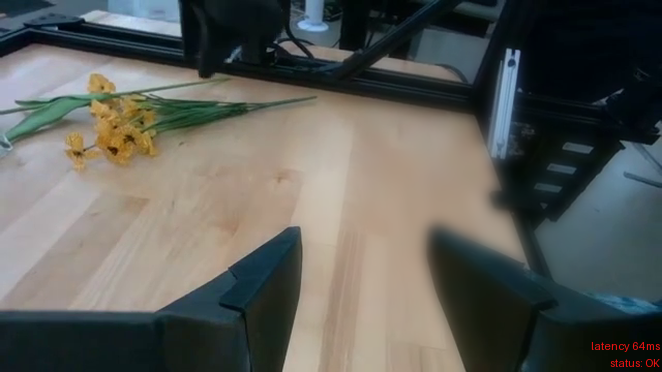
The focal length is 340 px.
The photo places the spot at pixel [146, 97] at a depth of 41.0cm.
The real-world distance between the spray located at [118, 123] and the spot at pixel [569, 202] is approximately 70.6cm.
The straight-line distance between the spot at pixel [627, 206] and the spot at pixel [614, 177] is 29.3cm.
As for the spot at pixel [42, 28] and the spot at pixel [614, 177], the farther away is the spot at pixel [614, 177].
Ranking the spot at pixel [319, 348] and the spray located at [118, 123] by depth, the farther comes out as the spray located at [118, 123].
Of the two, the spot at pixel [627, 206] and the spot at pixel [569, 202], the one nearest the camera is the spot at pixel [569, 202].
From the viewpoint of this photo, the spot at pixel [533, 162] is 56.4cm away.
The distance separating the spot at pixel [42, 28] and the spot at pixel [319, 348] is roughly 68.1cm.
